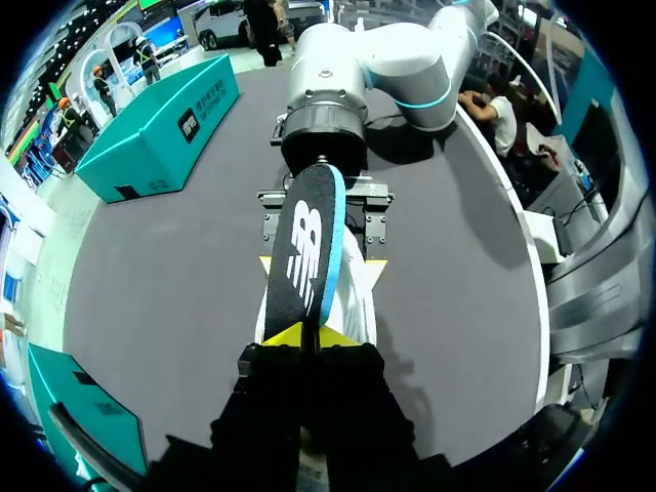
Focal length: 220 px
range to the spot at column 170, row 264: 10 inches
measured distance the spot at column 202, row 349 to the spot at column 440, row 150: 20 inches
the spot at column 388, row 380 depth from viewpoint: 8 inches
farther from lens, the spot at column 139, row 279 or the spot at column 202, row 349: the spot at column 139, row 279
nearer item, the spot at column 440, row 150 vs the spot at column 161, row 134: the spot at column 161, row 134
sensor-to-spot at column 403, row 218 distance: 11 inches
